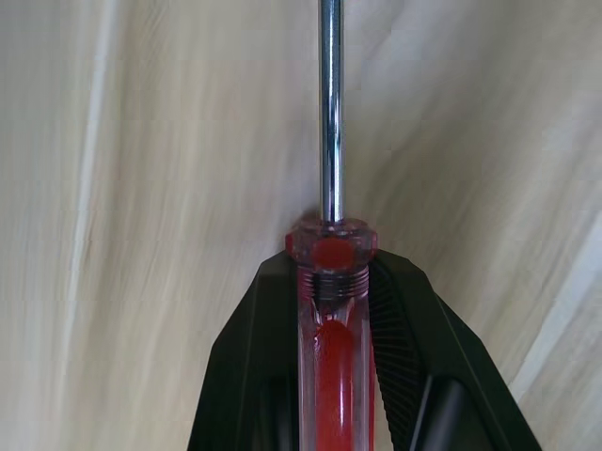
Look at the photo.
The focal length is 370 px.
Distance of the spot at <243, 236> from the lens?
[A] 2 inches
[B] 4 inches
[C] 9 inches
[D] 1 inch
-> [B]
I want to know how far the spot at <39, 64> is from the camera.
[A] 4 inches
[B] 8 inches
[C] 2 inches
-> [A]
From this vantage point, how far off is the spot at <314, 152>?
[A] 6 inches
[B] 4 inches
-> [B]
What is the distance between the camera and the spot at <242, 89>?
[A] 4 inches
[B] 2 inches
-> [A]
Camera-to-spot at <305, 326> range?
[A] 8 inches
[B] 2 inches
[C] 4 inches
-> [C]
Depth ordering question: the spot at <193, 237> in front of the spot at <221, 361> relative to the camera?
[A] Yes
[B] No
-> [B]
